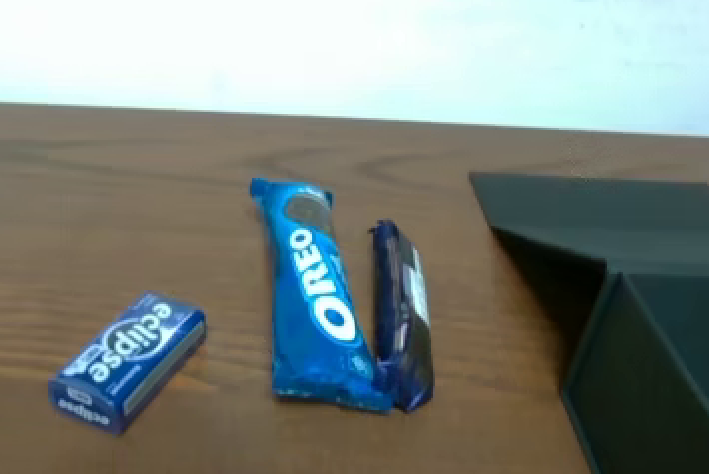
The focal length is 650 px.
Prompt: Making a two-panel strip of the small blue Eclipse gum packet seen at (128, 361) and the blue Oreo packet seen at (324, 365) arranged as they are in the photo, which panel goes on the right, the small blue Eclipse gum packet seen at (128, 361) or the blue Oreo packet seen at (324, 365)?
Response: the blue Oreo packet

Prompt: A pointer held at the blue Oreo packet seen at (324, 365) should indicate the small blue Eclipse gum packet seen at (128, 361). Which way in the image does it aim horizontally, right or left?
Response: left

